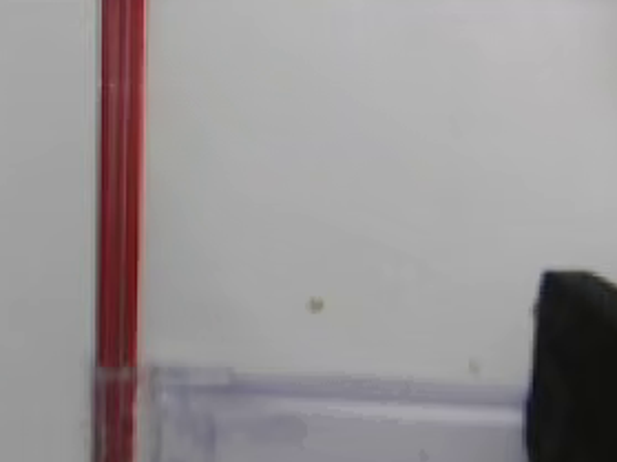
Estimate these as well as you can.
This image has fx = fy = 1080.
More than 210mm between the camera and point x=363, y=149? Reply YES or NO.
YES
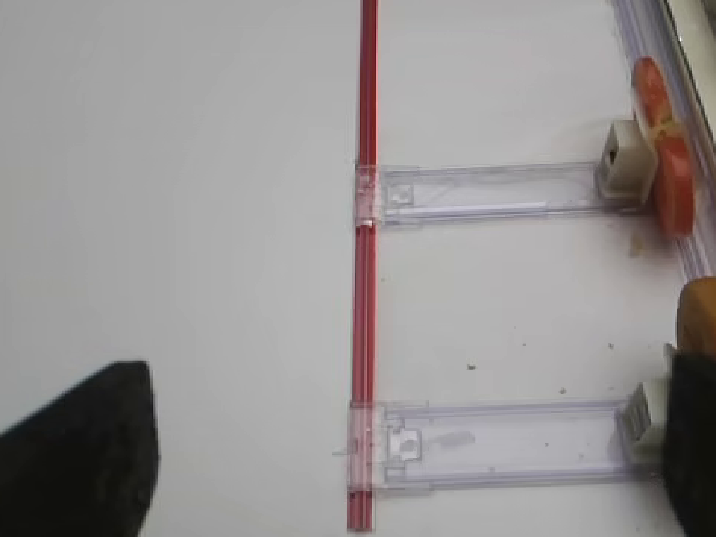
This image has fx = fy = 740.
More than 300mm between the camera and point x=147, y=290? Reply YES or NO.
YES
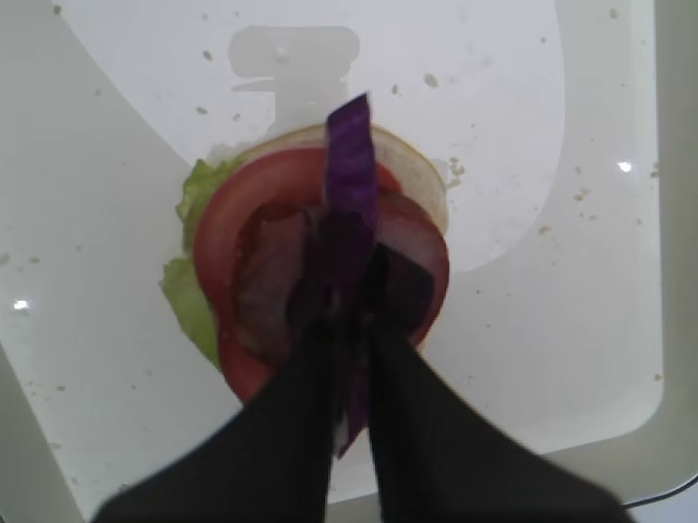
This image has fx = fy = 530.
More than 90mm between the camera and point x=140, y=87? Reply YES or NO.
YES
